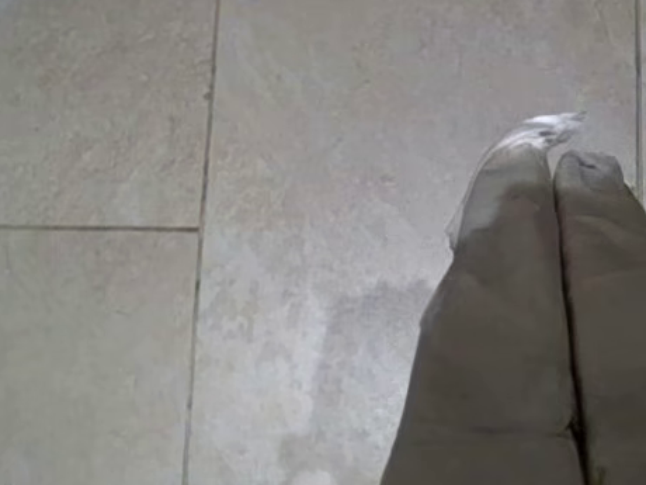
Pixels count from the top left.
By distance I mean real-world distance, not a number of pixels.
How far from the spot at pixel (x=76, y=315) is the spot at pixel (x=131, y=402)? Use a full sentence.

The distance separating the spot at pixel (x=131, y=402) and the spot at pixel (x=76, y=315) is roughly 81 mm.

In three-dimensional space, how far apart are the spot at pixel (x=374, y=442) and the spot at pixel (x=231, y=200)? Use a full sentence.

The spot at pixel (x=374, y=442) and the spot at pixel (x=231, y=200) sit about 215 mm from each other.

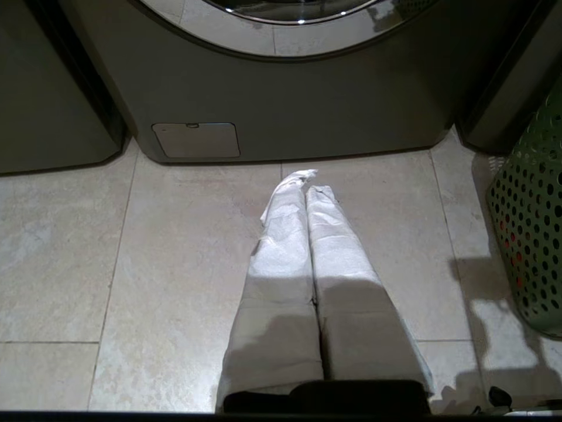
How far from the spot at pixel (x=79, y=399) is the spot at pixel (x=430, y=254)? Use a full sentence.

The distance separating the spot at pixel (x=430, y=254) and the spot at pixel (x=79, y=399) is roughly 694 mm.

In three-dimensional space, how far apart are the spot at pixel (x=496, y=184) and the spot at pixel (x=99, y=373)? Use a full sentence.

The spot at pixel (x=496, y=184) and the spot at pixel (x=99, y=373) sit about 819 mm from each other.

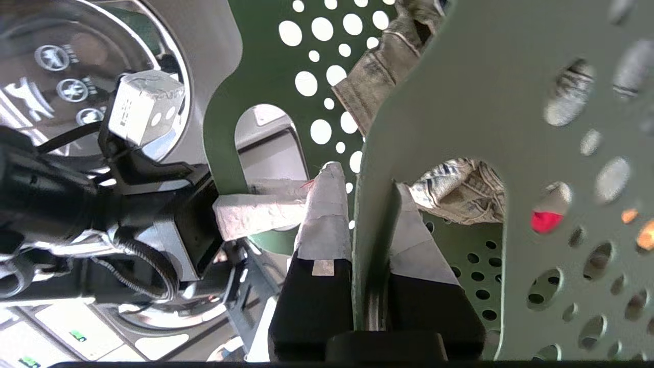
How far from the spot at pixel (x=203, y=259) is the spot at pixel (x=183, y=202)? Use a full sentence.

The distance separating the spot at pixel (x=183, y=202) and the spot at pixel (x=203, y=259) is roughly 41 mm.

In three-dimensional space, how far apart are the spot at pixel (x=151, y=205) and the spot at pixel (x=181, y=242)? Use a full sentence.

The spot at pixel (x=151, y=205) and the spot at pixel (x=181, y=242) sit about 38 mm from each other.

